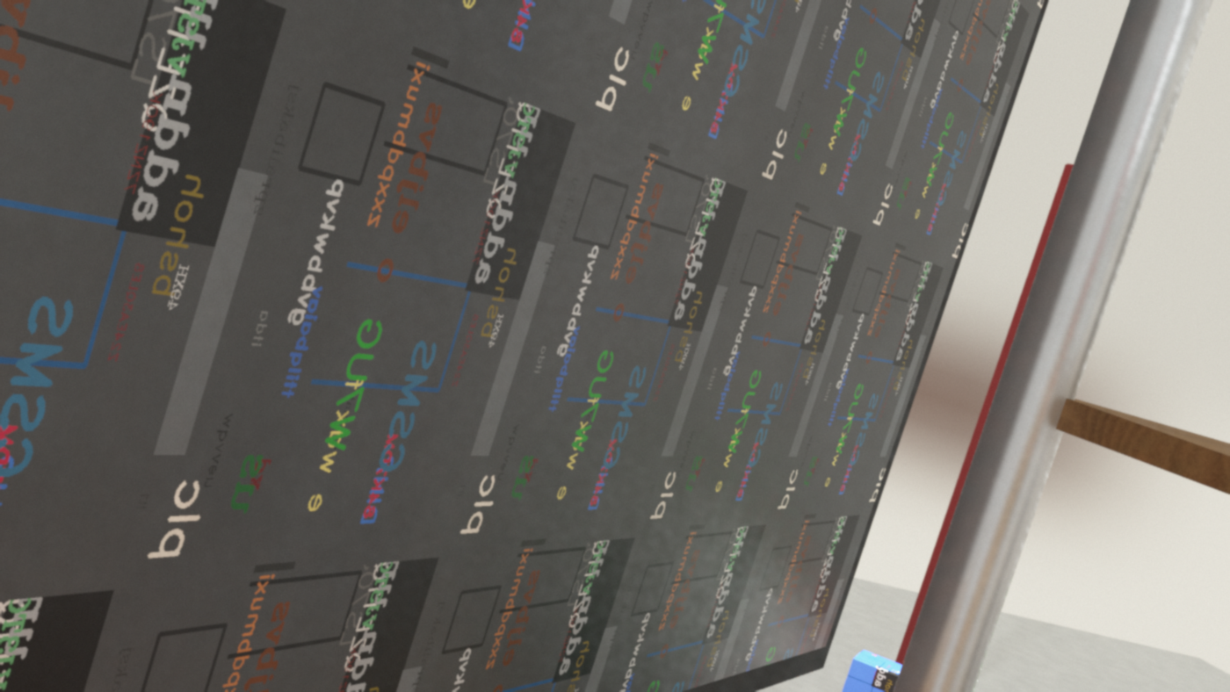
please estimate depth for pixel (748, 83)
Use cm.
Maybe 45.0 cm.
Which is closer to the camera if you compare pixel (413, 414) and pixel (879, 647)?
The closer one is pixel (413, 414).
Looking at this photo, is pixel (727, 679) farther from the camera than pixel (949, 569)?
yes
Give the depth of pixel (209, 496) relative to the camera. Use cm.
I'd estimate 30.5 cm.
